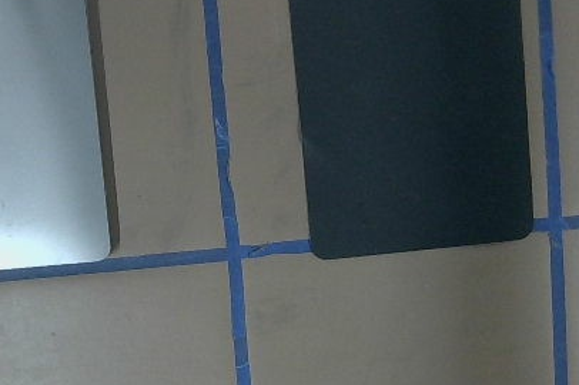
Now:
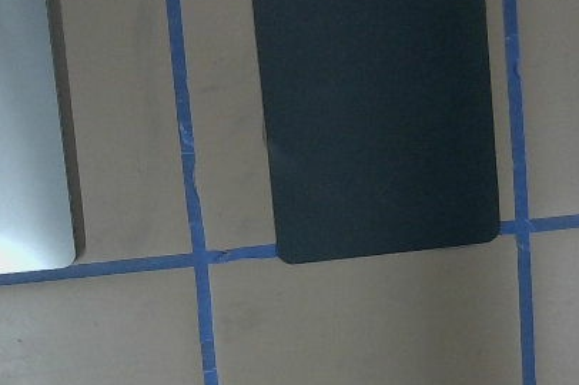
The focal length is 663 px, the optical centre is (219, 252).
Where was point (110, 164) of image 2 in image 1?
[145, 159]
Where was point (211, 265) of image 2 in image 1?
[245, 260]
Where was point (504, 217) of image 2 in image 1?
[537, 214]
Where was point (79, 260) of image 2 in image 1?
[113, 253]
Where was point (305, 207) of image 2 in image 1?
[339, 203]
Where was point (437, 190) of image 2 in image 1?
[471, 187]
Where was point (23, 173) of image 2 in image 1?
[59, 166]
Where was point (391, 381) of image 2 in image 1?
[423, 378]
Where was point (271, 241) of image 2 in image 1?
[305, 237]
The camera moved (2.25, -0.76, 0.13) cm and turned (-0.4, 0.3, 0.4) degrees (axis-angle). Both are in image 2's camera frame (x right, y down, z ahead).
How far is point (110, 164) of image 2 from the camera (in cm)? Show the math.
Match in image 1: (145, 159)
Lens distortion: small
Corrected for the turn = (145, 159) rotated by (0.4, -0.3, -0.4) degrees = (141, 155)
Parallax in x = 141 - 110 = 31 px
Pixels from centre = 141 - 219 = -78 px
Depth = (focal length * move right - pixels from centre * move ahead) / parallax = (663 * 2.25 - (-78) * 0.13) / 31 = (1491.75 - (-10.14)) / 31 = 1501.89 / 31 = 48.4 cm
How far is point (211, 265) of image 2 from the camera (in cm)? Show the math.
Match in image 1: (245, 260)
Lens distortion: small
Corrected for the turn = (245, 260) rotated by (0.4, -0.3, -0.4) degrees = (242, 255)
Parallax in x = 242 - 211 = 31 px
Pixels from centre = 242 - 219 = 23 px
Depth = (focal length * move right - pixels from centre * move ahead) / parallax = (663 * 2.25 - 23 * 0.13) / 31 = (1491.75 - 2.99) / 31 = 1488.76 / 31 = 48.0 cm
